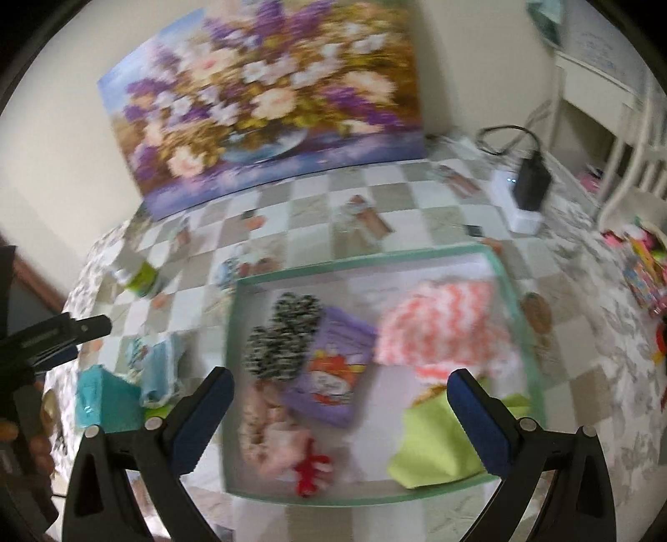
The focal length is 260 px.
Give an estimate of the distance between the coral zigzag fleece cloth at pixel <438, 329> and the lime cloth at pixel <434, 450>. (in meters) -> Roughly 0.105 meters.
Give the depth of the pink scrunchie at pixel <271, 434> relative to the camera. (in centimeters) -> Estimated at 18.4 centimeters.
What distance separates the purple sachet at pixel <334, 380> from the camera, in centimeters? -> Around 21.1 centimeters.
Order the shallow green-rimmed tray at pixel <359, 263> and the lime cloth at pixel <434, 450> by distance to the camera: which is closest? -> The lime cloth is closest.
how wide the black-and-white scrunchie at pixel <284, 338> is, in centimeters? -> roughly 5.3 centimeters
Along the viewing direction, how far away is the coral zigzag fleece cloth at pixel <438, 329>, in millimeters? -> Estimated at 175 millimeters.
